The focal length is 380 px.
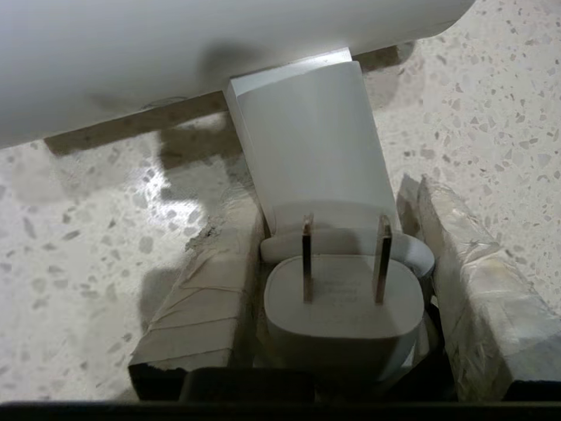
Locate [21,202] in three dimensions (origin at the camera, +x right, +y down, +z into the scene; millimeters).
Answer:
(-89, -3, 136)

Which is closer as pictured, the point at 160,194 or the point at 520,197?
the point at 160,194

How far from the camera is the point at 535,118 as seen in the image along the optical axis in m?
0.168

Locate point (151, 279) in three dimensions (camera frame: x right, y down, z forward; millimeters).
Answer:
(-47, 26, 143)

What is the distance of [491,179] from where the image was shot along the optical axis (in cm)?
16.6

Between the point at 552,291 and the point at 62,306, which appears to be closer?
the point at 62,306

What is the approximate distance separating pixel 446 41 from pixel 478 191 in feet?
0.223

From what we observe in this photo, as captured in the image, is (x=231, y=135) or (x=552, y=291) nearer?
(x=231, y=135)

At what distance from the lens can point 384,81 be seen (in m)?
0.155

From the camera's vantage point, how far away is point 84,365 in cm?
14.2

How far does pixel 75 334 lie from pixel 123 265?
30 millimetres

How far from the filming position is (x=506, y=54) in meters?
0.162

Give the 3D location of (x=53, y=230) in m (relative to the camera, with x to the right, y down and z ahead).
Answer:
(-0.079, 0.007, 0.138)

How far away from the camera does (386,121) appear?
15.7 cm

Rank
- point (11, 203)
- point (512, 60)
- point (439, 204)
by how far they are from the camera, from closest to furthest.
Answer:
point (439, 204) < point (11, 203) < point (512, 60)

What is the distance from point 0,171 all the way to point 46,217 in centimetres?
2.1

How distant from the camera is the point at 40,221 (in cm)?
13.7

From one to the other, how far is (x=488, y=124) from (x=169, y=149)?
13.8cm

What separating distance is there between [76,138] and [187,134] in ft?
0.123

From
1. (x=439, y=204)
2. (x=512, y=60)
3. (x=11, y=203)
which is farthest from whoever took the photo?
(x=512, y=60)

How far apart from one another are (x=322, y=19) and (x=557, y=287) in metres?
0.176

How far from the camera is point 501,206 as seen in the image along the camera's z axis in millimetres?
168

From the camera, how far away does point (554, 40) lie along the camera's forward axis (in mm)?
165
